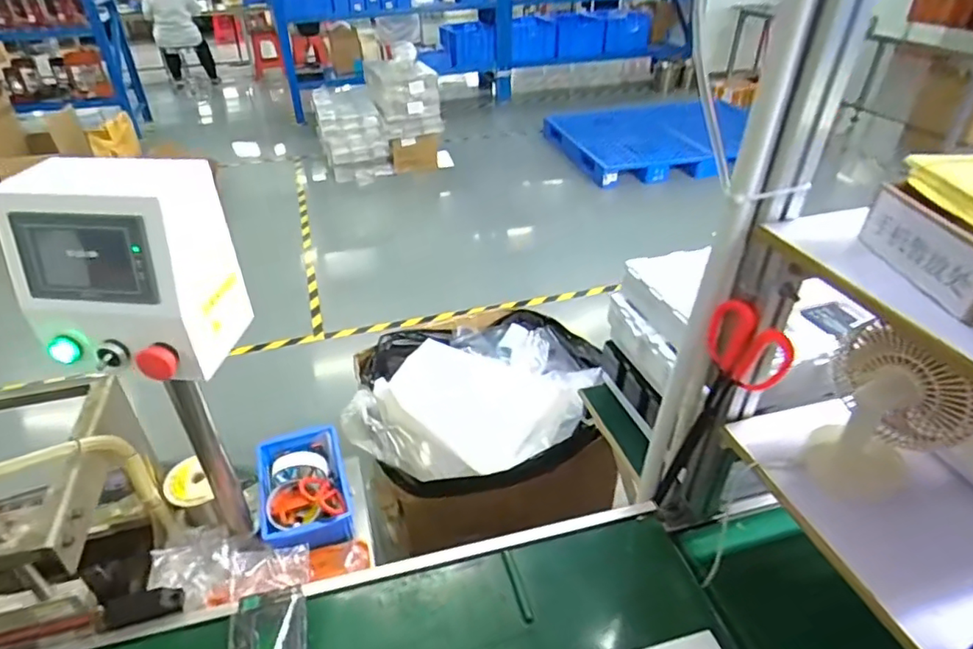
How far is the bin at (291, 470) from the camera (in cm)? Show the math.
Edges: (311, 427), (311, 549)
Physical span ≈ 20.2 cm
Span in pixels = 549 - 427 = 122 px
Focal length ≈ 570 px
Depth = focal length * physical span / span in pixels = 570 * 20.2 / 122 = 94.4 cm
